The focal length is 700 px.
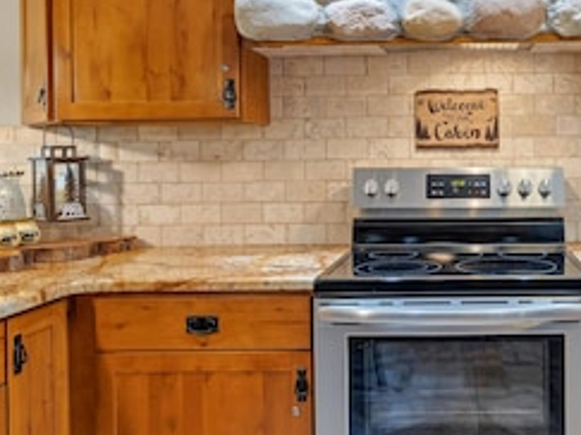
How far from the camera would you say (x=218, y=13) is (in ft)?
8.19

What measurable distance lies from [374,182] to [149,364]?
0.95 metres

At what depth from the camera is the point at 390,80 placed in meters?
2.68

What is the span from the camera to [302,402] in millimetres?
2139

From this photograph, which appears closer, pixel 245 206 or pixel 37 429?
pixel 37 429

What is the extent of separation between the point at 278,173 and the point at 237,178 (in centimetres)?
16

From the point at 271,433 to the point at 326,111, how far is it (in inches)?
47.2

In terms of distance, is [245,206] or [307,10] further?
[245,206]

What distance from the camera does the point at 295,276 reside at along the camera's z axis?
2.14m

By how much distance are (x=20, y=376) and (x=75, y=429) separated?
306 mm

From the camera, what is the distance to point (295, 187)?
9.25 ft

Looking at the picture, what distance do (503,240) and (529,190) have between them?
209mm

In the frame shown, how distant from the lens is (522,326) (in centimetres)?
191

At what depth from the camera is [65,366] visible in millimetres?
2279

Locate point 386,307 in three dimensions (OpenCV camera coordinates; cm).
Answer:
(28, 25, 201)

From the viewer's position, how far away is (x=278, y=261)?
240cm

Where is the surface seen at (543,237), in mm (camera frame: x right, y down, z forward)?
(927, 80, 2467)

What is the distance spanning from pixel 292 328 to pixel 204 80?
0.94 meters

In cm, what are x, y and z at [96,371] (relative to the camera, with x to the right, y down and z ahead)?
(-53, 44, 229)

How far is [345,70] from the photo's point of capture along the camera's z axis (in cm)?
272

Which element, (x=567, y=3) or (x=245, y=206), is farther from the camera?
(x=245, y=206)
